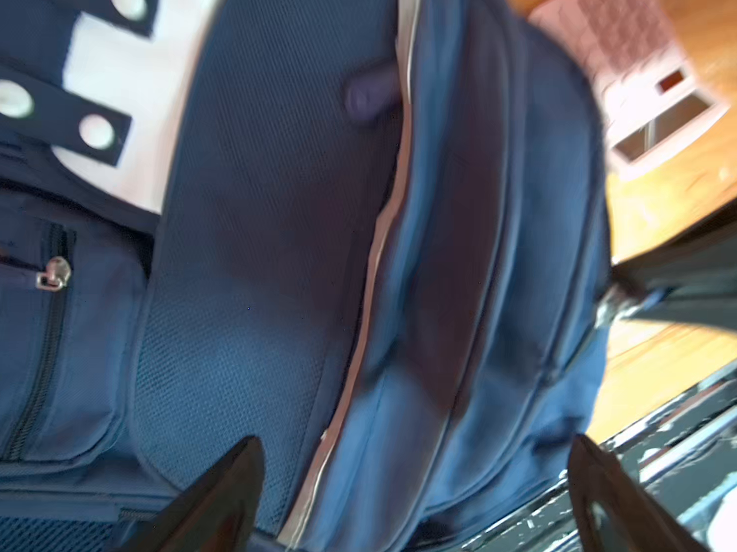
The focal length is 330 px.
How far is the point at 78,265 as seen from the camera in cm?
17.4

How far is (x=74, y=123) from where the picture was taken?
0.160m

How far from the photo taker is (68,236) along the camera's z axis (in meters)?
0.172

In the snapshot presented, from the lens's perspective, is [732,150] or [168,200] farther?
[732,150]

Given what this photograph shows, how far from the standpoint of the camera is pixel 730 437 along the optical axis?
1.043ft

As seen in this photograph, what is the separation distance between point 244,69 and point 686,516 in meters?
0.537

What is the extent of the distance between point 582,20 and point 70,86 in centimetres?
33.6

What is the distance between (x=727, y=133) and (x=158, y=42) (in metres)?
0.464

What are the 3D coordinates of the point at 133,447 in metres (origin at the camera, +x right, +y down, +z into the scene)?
(-0.117, 0.081, 0.189)

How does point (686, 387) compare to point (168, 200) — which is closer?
point (168, 200)

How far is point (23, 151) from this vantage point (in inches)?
6.37

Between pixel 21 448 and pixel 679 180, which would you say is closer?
pixel 21 448

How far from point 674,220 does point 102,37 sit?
1.398ft

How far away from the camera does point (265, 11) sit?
148mm

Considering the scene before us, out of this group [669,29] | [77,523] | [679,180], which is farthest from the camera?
[679,180]

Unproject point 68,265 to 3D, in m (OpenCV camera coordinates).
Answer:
(-0.136, -0.005, 0.174)

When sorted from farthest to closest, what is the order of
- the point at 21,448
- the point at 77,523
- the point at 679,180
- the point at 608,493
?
the point at 679,180 > the point at 77,523 > the point at 21,448 > the point at 608,493

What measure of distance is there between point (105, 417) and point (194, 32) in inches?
6.98

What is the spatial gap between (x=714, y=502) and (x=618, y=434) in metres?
0.163

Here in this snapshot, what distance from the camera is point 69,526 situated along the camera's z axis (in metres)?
0.211

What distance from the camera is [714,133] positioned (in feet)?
0.909

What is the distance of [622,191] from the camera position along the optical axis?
270 mm

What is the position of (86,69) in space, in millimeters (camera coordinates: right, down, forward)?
(-119, -83, 158)
